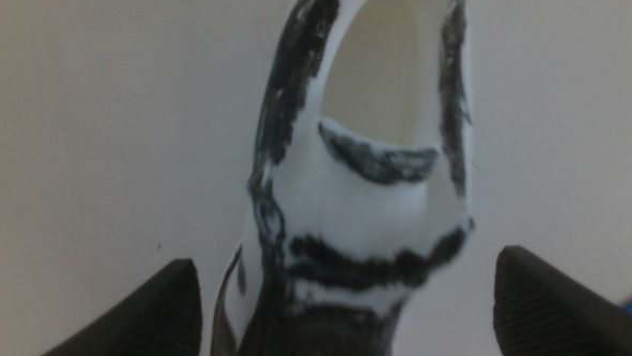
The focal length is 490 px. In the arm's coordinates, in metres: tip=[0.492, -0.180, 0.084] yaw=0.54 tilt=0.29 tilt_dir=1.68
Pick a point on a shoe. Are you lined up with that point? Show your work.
Shoe: at (356, 188)
Going straight down, the gripper lands at: (350, 293)
Error right in the picture ≈ 0.003 m
Error up in the picture ≈ 0.025 m
Picture right, in the arm's axes = (cos(yaw), sin(yaw)) = (cos(0.54), sin(0.54)) = (0.858, 0.514)
Picture up, in the arm's axes = (-sin(yaw), cos(yaw)) = (-0.514, 0.858)
Move = error right × picture right + error up × picture up = 0.003 × (0.858, 0.514) + 0.025 × (-0.514, 0.858) = (-0.010, 0.023) m
Target = tip + move = (0.492, -0.180) + (-0.010, 0.023) = (0.482, -0.157) m
Distance to move = √((-0.010)² + 0.023²) = 0.025 m
Lined up (within 0.02 m)? 0.025 ≥ 0.02, so no
